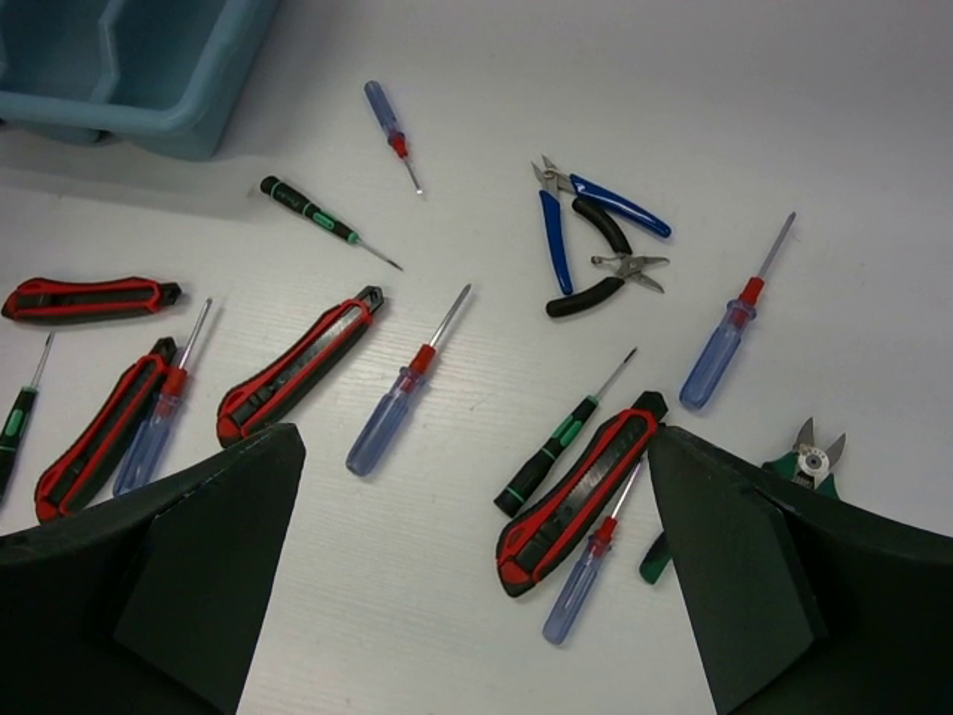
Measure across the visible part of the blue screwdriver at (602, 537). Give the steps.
Physical size ≈ 11.9 cm
Opposite edges: (550, 642), (637, 469)
Apparent size = √((637 - 550)² + (642 - 469)²) = 194 px
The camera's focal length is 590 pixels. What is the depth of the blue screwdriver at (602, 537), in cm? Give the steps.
Distance from the camera = focal length · physical size / apparent size = 590 · 11.9 / 194 = 36.2 cm
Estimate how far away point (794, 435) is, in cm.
37.7
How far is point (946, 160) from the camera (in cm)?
42.3
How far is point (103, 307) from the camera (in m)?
0.465
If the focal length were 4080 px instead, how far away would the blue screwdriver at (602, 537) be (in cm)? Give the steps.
Distance from the camera = focal length · physical size / apparent size = 4080 · 11.9 / 194 = 250.3 cm
